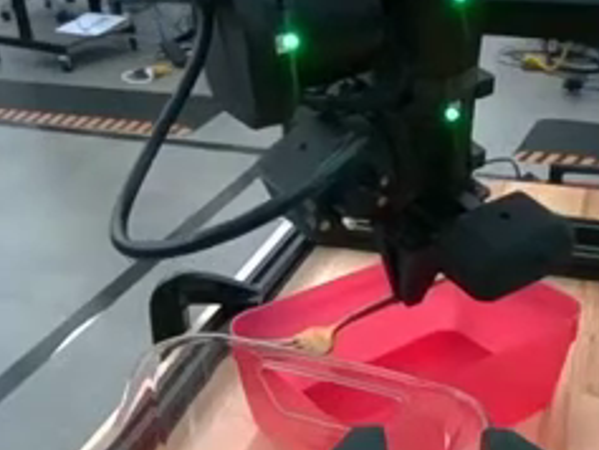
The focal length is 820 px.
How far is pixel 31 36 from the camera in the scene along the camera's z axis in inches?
168.88

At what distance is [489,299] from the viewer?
1.219ft

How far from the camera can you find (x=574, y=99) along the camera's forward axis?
11.629 feet

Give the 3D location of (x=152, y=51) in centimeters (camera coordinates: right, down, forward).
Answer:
(-75.1, -88.8, 446.1)

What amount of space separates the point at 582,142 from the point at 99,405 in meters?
2.092

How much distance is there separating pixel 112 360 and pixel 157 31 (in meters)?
2.895

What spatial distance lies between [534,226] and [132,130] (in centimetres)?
320.5

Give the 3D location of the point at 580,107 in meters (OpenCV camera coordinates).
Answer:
(1.187, -0.492, 3.446)

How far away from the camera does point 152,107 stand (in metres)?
3.666

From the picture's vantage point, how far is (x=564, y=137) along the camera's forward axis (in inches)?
124.25

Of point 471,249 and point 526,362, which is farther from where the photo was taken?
point 526,362

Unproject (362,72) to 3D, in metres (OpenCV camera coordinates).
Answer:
(0.029, -0.068, 0.377)

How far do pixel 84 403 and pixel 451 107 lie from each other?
65.08 inches

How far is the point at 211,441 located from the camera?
488 mm

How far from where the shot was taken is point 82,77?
162.75 inches

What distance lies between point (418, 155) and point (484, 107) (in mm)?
3208

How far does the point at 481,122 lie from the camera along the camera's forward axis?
131.32 inches

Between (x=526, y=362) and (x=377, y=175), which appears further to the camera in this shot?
(x=526, y=362)

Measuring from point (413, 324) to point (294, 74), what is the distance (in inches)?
10.26

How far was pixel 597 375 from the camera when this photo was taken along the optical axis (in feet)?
1.700
